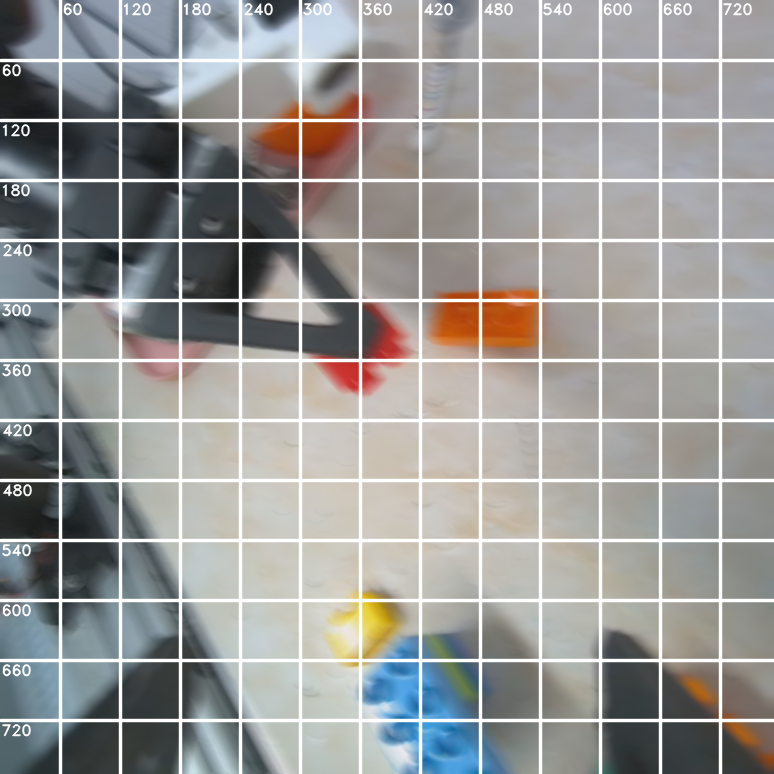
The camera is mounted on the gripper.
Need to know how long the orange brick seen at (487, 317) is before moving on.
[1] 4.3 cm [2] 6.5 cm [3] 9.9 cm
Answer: [2] 6.5 cm
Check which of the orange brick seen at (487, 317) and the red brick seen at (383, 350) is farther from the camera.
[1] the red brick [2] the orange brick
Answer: [2] the orange brick
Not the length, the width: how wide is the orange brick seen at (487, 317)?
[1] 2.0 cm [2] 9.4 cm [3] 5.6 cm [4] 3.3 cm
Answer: [4] 3.3 cm
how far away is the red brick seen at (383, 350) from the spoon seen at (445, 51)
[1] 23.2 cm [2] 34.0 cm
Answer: [2] 34.0 cm
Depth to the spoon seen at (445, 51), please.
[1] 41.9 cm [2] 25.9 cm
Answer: [1] 41.9 cm
